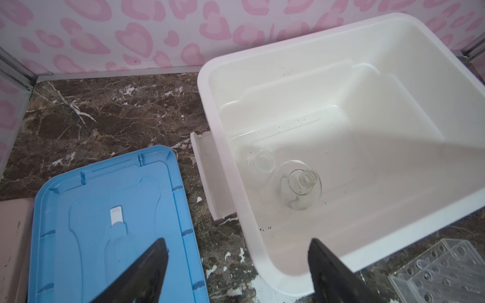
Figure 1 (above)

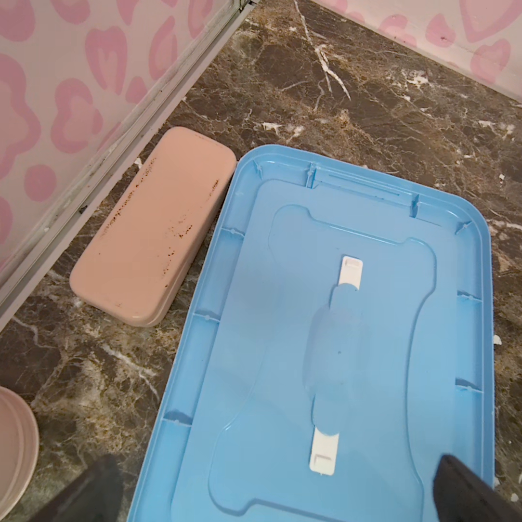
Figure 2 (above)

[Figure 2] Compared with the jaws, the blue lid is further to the right in the image.
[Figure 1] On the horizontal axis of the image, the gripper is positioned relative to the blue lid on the right.
